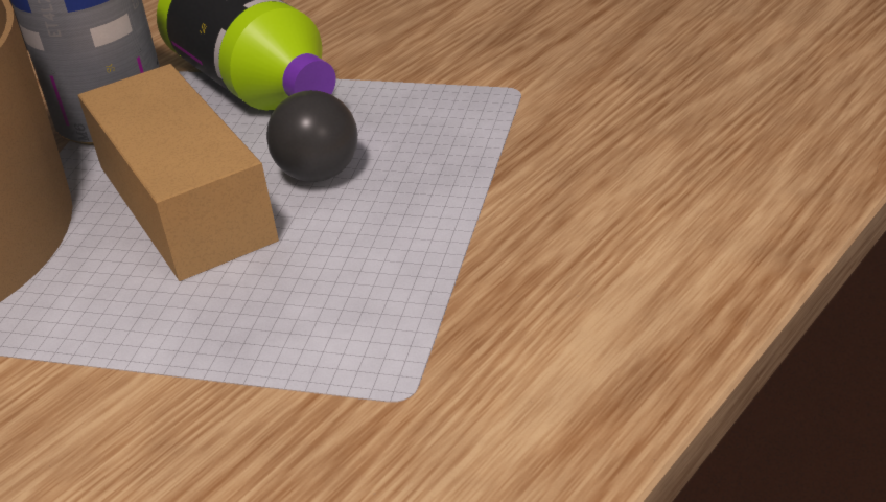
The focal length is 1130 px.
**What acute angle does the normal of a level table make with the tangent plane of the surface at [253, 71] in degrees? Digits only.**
12

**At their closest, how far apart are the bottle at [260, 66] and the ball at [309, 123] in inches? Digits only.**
0.6

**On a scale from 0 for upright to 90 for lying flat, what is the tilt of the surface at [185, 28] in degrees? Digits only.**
22

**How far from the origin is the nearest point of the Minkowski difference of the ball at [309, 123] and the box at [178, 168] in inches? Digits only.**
0.8

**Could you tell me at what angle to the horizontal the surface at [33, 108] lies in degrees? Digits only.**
89

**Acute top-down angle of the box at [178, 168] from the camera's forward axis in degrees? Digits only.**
27

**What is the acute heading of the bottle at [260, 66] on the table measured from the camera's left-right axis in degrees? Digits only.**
52

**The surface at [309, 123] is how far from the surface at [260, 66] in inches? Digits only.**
3.3

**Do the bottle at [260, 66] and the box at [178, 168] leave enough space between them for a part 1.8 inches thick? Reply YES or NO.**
NO

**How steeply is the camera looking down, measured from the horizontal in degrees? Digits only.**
38

